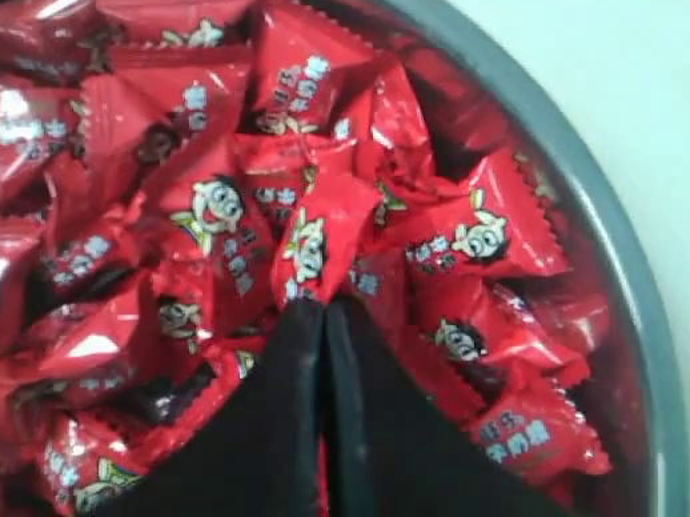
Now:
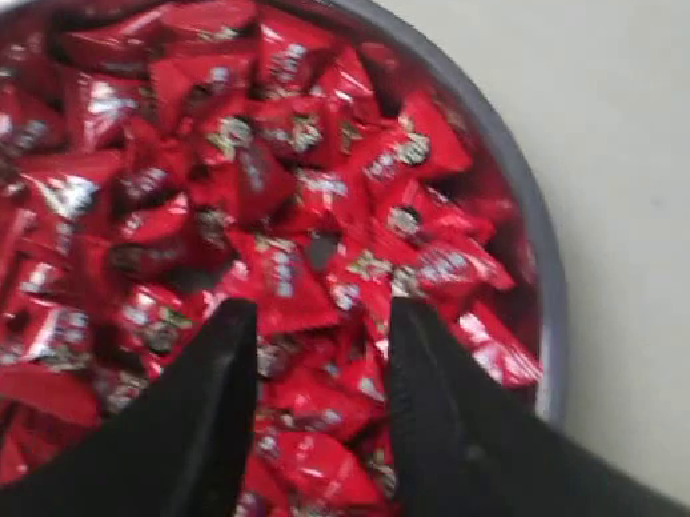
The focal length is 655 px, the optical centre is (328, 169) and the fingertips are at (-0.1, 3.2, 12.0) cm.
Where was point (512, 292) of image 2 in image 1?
[605, 473]
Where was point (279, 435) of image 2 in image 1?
out of view
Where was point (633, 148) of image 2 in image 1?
out of view
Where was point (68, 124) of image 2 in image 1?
out of view
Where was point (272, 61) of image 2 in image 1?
[278, 80]
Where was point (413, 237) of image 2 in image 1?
[469, 366]
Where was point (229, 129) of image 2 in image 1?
[206, 202]
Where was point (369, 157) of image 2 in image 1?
[416, 239]
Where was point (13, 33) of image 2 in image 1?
out of view
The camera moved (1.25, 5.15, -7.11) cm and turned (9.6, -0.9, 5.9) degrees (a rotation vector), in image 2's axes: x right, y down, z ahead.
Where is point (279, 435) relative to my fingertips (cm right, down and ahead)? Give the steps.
Same point in image 1: out of view, so can't triangulate
Estimated depth: about 19.0 cm
Right of the camera = (x - centre x) * depth / focal length = (279 - 328) * 19.0 / 655 = -1.4 cm
Down from the camera = (y - centre y) * depth / focal length = (435 - 169) * 19.0 / 655 = 7.7 cm
From the fingertips = (right, down, depth) - fingertips = (-1.4, 7.7, 19.0) - (-0.1, 3.2, 12.0) = (-1.3, 4.5, 7.0) cm
Between the fingers? no
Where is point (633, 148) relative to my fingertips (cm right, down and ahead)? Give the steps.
Same point in image 1: out of view, so can't triangulate
Estimated depth: about 25.4 cm
Right of the camera = (x - centre x) * depth / focal length = (633 - 328) * 25.4 / 655 = 11.8 cm
Down from the camera = (y - centre y) * depth / focal length = (148 - 169) * 25.4 / 655 = -0.8 cm
From the fingertips = (right, down, depth) - fingertips = (11.8, -0.8, 25.4) - (-0.1, 3.2, 12.0) = (11.9, -4.0, 13.4) cm
Between the fingers? no
